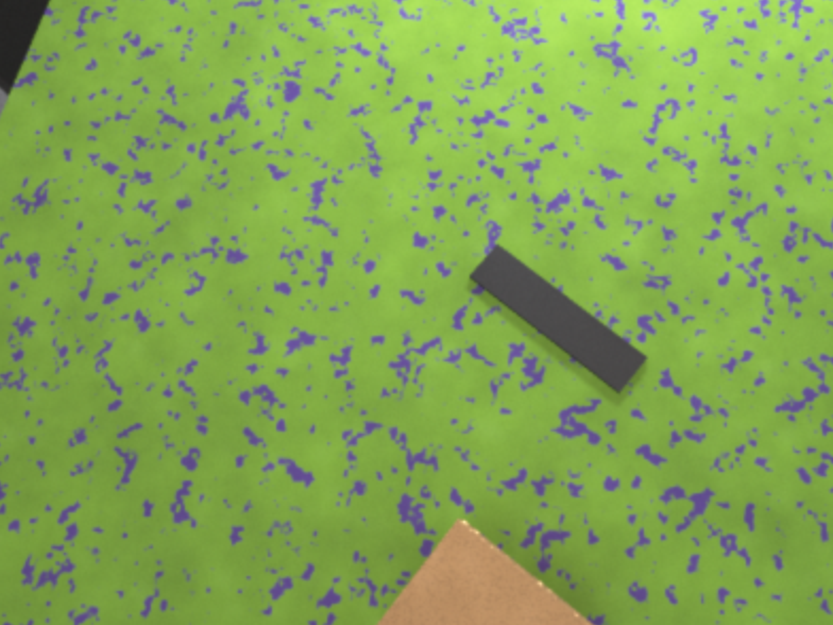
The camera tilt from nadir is 21 deg.
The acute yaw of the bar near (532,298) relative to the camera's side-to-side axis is 42 deg.
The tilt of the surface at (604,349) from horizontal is 0 deg.
